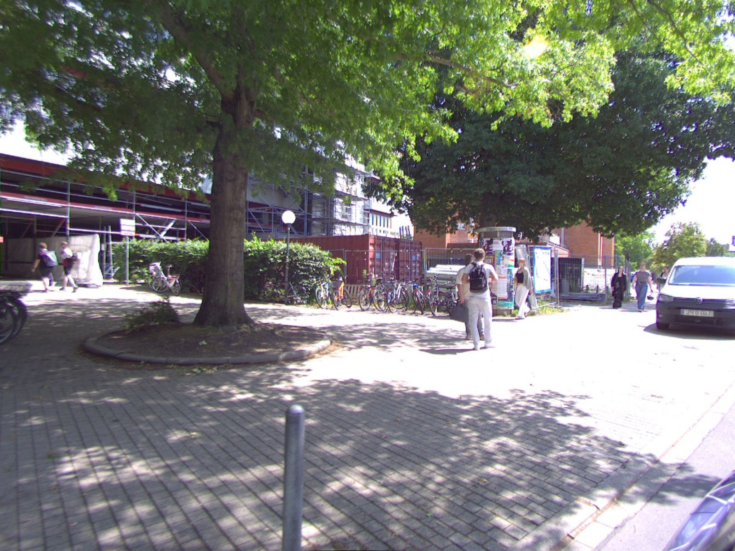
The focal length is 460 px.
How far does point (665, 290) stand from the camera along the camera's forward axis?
11.2m

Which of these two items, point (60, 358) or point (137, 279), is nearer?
point (60, 358)

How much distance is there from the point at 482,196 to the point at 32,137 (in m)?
22.7

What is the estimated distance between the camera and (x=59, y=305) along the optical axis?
11809mm

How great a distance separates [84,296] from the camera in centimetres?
1427

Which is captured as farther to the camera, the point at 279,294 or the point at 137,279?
the point at 137,279

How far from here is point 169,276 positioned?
1614 centimetres

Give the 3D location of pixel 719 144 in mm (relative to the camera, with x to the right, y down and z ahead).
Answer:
(18837, -6757, 24926)

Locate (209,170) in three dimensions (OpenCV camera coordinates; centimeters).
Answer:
(-277, -177, 790)

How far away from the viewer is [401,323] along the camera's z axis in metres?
11.3

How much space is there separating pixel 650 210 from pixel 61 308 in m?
28.3

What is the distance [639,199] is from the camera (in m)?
24.5

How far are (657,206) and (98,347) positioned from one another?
94.7 ft

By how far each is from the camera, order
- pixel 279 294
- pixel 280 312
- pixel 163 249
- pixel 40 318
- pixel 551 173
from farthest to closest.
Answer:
pixel 551 173
pixel 163 249
pixel 279 294
pixel 280 312
pixel 40 318

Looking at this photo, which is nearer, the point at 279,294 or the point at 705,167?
the point at 279,294

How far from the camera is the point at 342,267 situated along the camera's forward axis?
18.2 meters

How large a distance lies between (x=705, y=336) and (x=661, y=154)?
15.3 meters

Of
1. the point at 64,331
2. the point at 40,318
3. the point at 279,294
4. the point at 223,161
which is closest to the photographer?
the point at 223,161

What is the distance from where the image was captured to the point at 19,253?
76.3 feet

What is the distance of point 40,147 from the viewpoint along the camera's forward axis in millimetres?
6836

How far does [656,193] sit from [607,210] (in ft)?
9.49

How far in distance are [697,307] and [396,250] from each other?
11146 millimetres

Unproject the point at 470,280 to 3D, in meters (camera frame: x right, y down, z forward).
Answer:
(1.81, 0.08, 8.15)
